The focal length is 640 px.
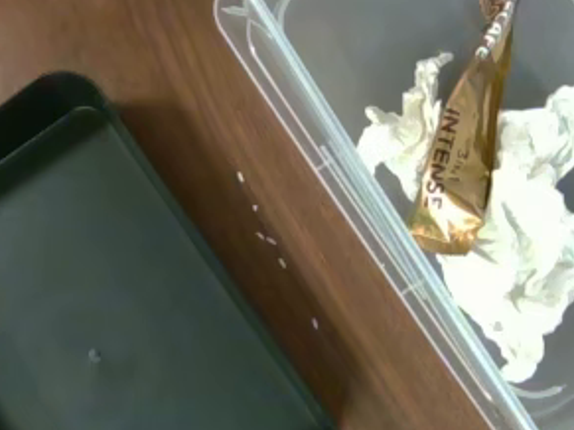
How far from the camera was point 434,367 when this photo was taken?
0.365 metres

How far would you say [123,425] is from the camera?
14.11 inches

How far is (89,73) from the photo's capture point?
374 millimetres

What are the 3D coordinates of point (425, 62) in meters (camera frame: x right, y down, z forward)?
(0.074, -0.082, 0.351)

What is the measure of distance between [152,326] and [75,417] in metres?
0.069

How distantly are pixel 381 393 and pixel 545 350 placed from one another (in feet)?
0.310

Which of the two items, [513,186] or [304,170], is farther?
[304,170]

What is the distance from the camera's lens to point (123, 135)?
0.358m

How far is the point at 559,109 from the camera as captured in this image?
352mm

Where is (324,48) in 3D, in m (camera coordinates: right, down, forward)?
(0.021, -0.095, 0.374)

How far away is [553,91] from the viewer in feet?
1.227

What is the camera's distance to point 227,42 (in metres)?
0.376

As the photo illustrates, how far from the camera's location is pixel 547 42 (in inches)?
14.80

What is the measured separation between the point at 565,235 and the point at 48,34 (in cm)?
31.3

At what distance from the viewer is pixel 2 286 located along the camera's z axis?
1.190 feet

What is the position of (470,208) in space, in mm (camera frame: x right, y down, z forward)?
(95, -3, 337)

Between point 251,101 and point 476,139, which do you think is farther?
point 251,101

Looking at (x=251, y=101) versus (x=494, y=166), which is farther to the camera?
(x=251, y=101)

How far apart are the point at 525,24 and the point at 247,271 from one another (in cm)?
21.3

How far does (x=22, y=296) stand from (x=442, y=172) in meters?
0.245

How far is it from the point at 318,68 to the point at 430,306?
0.151m
